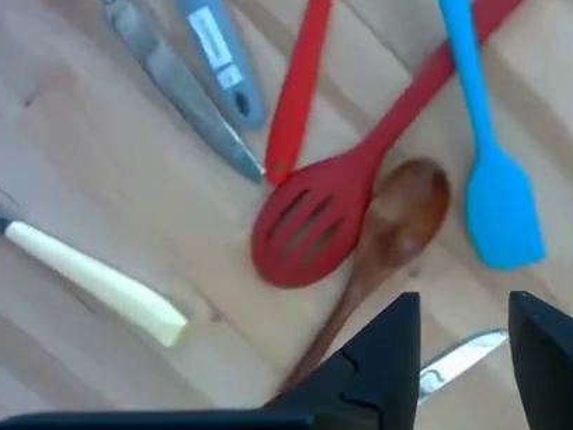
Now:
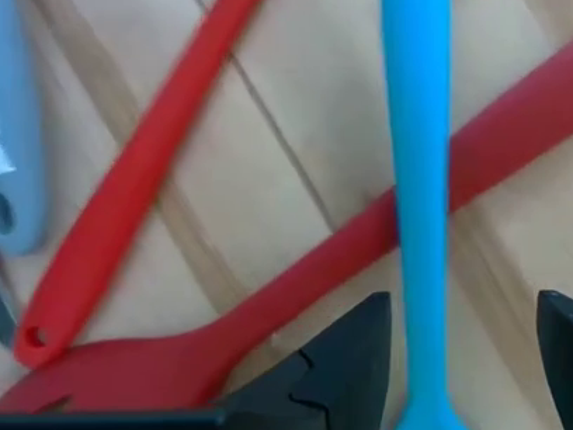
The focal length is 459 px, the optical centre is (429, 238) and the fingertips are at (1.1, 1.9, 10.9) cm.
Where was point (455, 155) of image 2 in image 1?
[475, 13]
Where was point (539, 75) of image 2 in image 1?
out of view
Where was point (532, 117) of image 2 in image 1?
out of view
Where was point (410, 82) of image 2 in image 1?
out of view
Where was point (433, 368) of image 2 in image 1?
[488, 131]
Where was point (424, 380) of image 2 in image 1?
[485, 142]
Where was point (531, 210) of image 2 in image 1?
[519, 37]
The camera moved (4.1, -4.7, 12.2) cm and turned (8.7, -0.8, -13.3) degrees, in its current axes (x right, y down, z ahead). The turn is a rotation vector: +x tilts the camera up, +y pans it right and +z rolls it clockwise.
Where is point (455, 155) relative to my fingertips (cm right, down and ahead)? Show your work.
Match in image 1: (475, 13)
Lens distortion: small
Without the rotation = (475, 13) rotated by (-8.7, 0.8, 13.3) degrees = (519, 109)
Parallax in x = 519 − 455 = 64 px
Pixels from centre = 519 − 429 = 90 px
Depth = (focal length × move right − pixels from centre × move ahead) ÷ parallax = (459 × 4.1 − 90 × 12.2) ÷ 64 = (1881.9 − 1098) ÷ 64 = 783.9 ÷ 64 = 12.2 cm
Right of the camera = (x − centre x) × depth ÷ focal length = (455 − 429) × 12.2 ÷ 459 = 0.7 cm
Down from the camera = (y − centre y) × depth ÷ focal length = (155 − 238) × 12.2 ÷ 459 = -2.2 cm
Offset = (right, down, depth) − fingertips = (0.7, -2.2, 12.2) − (1.1, 1.9, 10.9) = (-0.4, -4.1, 1.3) cm
Between the fingers? no
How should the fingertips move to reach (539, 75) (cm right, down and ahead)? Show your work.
Match in image 1: out of view, so can't triangulate
Depth ≈ 13.1 cm
Right of the camera = (x − centre x) × depth ÷ focal length = (539 − 429) × 13.1 ÷ 459 = 3.1 cm
Down from the camera = (y − centre y) × depth ÷ focal length = (75 − 238) × 13.1 ÷ 459 = -4.7 cm
Offset = (right, down, depth) − fingertips = (3.1, -4.7, 13.1) − (1.1, 1.9, 10.9) = (2.0, -6.6, 2.2) cm
Between the fingers? no
